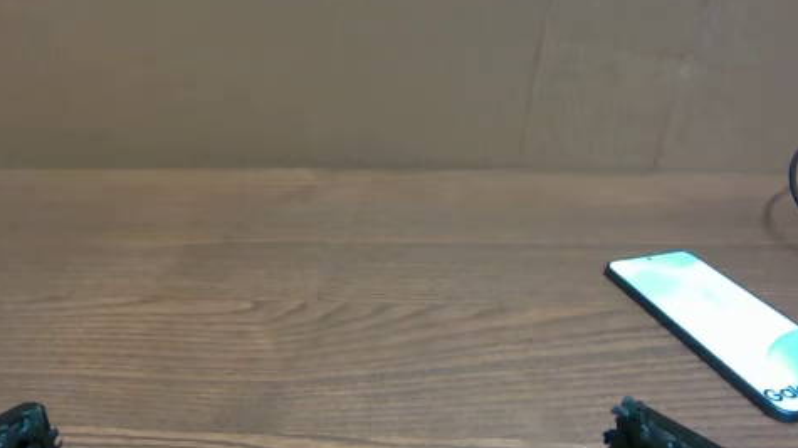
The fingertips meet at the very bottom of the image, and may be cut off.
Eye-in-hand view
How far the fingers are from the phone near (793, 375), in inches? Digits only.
14.2
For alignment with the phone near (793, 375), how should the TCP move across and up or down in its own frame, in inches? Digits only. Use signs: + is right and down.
11.0, 5.4
